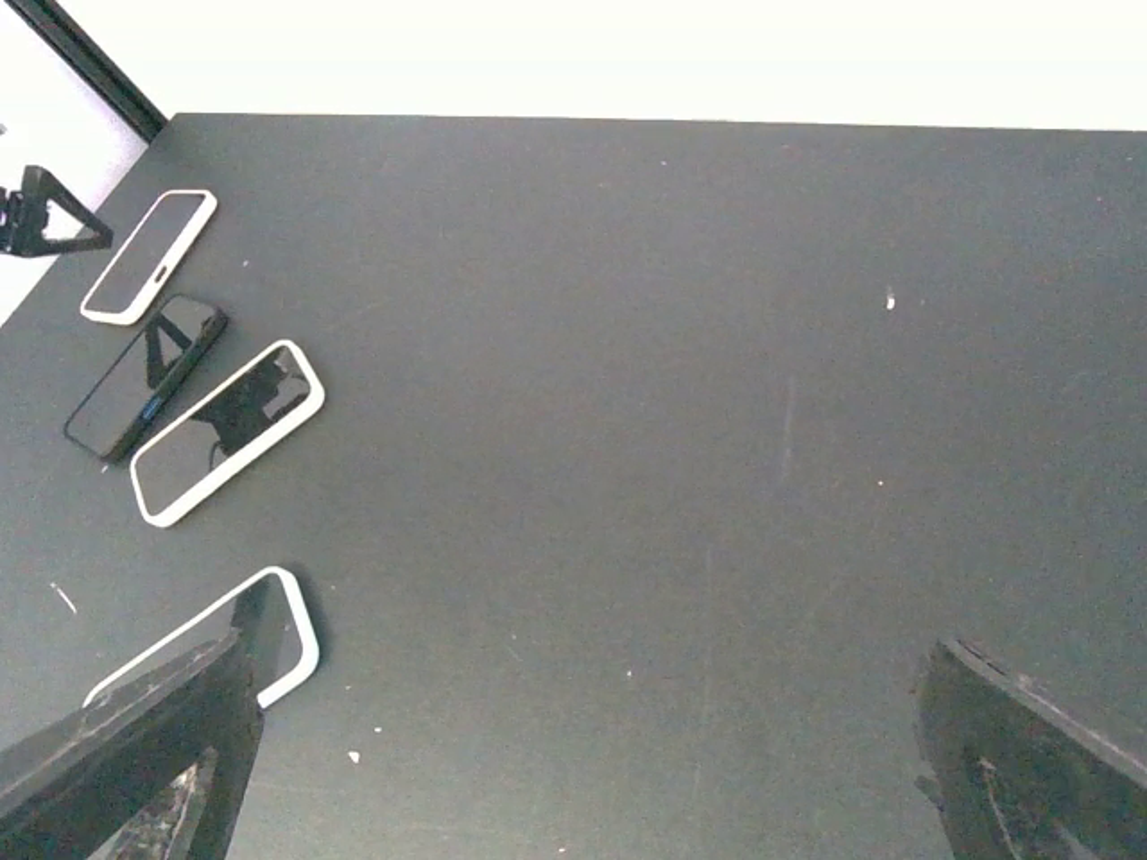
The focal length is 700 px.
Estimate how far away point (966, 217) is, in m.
0.404
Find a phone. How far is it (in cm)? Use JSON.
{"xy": [129, 285], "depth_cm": 64.8}
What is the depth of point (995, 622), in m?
0.305
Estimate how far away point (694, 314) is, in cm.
43.2
